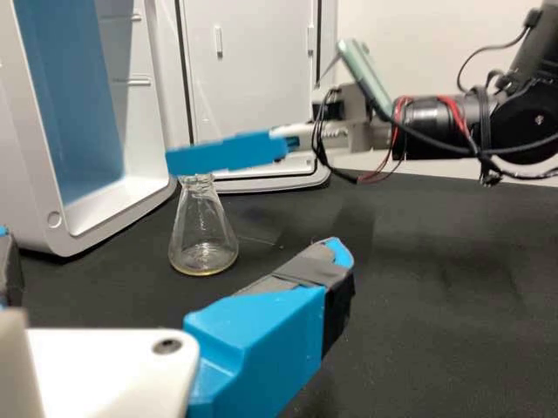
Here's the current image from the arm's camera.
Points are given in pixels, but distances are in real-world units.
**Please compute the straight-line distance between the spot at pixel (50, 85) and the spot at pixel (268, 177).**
Approximately 0.384 m.

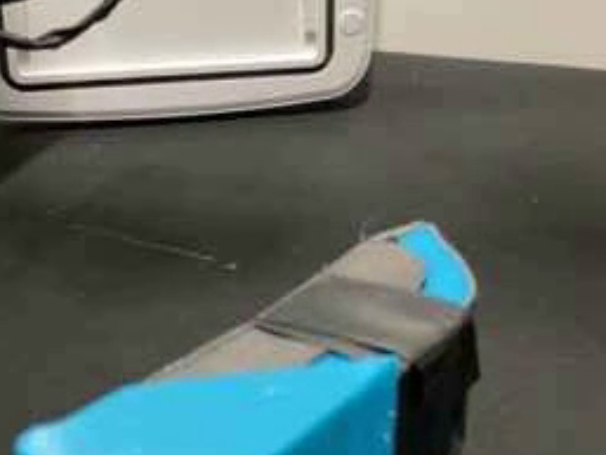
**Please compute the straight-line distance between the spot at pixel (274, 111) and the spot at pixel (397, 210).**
Approximately 0.170 m.

